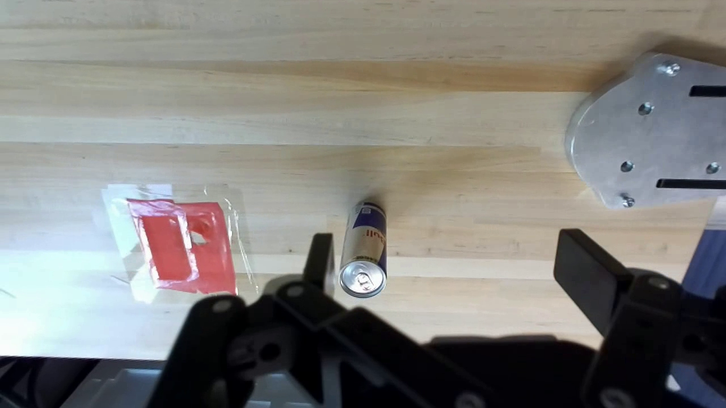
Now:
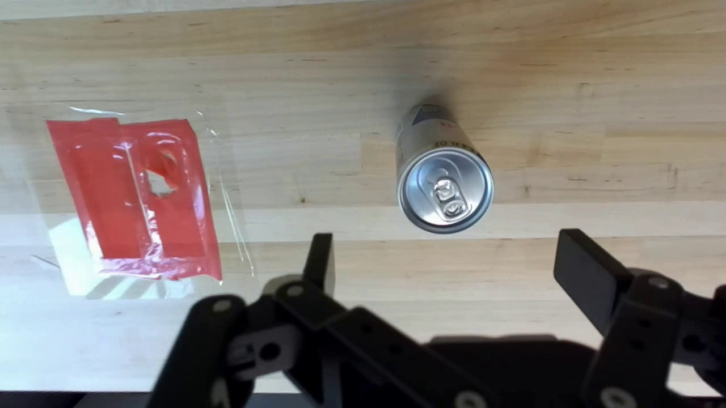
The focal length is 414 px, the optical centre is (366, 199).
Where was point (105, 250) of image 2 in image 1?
[160, 274]
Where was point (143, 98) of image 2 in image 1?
[190, 190]
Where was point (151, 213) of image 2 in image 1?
[192, 254]
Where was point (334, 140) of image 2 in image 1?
[310, 218]
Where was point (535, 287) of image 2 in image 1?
[436, 304]
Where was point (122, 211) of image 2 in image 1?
[173, 252]
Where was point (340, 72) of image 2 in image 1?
[314, 181]
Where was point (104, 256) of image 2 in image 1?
[160, 278]
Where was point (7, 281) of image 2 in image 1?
[93, 290]
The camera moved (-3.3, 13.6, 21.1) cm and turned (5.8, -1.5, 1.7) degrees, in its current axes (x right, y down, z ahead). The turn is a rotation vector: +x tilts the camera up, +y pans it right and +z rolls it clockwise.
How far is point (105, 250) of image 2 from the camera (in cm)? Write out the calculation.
In image 1: (160, 274)
Lens distortion: small
Without the rotation = (160, 274) rotated by (-5.8, 1.5, -1.7) degrees = (171, 323)
Disparity in y = 323 - 250 = 73 px
Pixels from centre = 323 - 199 = 124 px
Depth = (focal length × move down - pixels from centre × move ahead) / disparity = (414 × 13.6 - 124 × 21.1) / 73 = (5630.4 - 2616.4) / 73 = 3014 / 73 = 41.3 cm
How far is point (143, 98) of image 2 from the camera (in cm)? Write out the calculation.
In image 1: (190, 190)
Lens distortion: small
Without the rotation = (190, 190) rotated by (-5.8, 1.5, -1.7) degrees = (203, 237)
Disparity in y = 237 - 98 = 139 px
Pixels from centre = 237 - 199 = 38 px
Depth = (focal length × move down - pixels from centre × move ahead) / disparity = (414 × 13.6 - 38 × 21.1) / 139 = (5630.4 - 801.8) / 139 = 4828.6 / 139 = 34.7 cm
